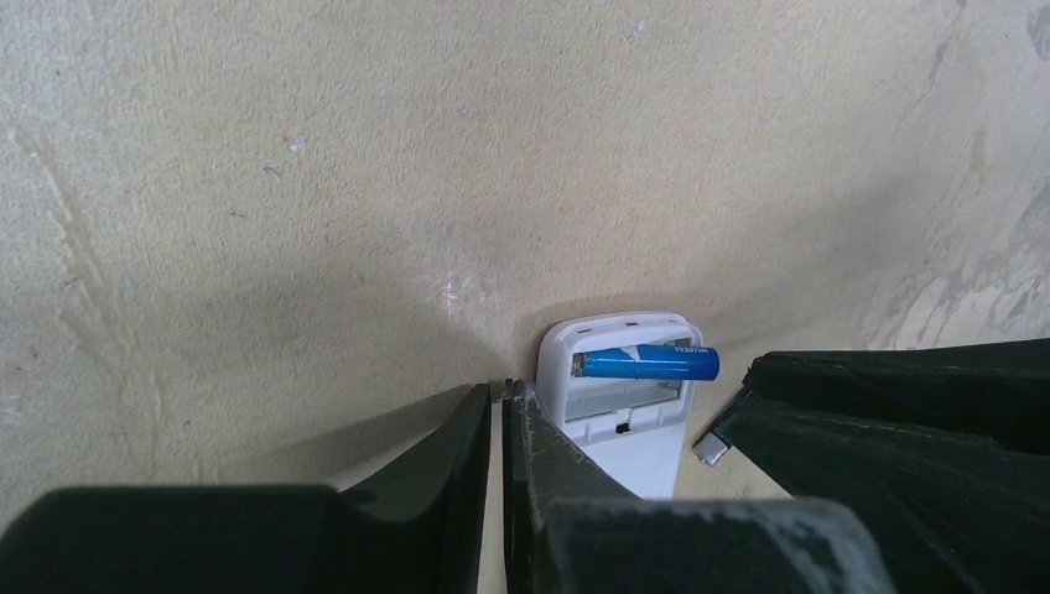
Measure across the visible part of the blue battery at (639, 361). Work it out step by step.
Physical span ~ 4.5 cm
Edge pixels: (574, 359), (720, 365)
Span in pixels = sqrt((720 - 574)**2 + (365 - 359)**2) = 146 px
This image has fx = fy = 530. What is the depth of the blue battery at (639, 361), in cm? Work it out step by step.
Distance = focal length * physical span / span in pixels = 530 * 4.5 / 146 = 16.3 cm
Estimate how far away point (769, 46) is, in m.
0.164
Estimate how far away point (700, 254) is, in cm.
17.7
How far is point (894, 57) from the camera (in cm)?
19.5
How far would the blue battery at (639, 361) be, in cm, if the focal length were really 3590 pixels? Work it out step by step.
Distance = focal length * physical span / span in pixels = 3590 * 4.5 / 146 = 110.7 cm
